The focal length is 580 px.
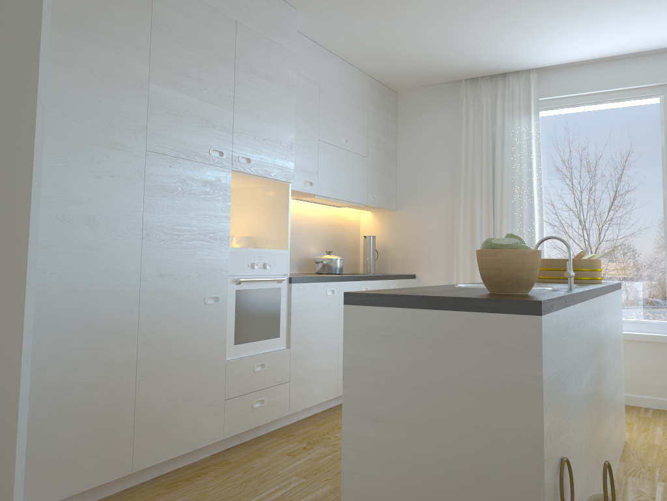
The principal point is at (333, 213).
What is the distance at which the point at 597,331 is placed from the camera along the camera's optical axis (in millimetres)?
2488

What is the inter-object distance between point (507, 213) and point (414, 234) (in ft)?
2.97

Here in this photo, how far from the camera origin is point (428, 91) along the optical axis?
5.45m

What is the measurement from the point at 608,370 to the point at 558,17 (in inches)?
92.1

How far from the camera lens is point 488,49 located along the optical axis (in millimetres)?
4450

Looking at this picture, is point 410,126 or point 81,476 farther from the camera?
point 410,126

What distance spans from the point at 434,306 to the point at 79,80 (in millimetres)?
1735

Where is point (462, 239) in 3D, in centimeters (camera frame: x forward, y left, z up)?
(510, -114, -23)

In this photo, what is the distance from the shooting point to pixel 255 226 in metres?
3.81

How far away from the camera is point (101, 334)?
96.2 inches

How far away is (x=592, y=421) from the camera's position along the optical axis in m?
2.26

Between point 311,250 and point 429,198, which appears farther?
point 429,198

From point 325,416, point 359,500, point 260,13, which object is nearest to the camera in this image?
point 359,500

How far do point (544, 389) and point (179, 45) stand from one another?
2.31 metres

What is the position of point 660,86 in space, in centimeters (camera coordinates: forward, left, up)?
(450, -256, 100)

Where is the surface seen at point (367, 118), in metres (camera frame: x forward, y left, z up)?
(5.06, -0.29, 0.84)

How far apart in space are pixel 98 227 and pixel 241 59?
1.35 m

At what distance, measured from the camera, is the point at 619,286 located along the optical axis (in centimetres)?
345

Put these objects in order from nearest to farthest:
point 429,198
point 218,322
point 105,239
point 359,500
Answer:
point 359,500 < point 105,239 < point 218,322 < point 429,198

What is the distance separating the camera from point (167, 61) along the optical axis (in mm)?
2811

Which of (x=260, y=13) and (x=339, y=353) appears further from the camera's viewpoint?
(x=339, y=353)

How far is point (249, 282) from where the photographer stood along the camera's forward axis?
3327mm

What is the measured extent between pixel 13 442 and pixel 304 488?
1789 mm
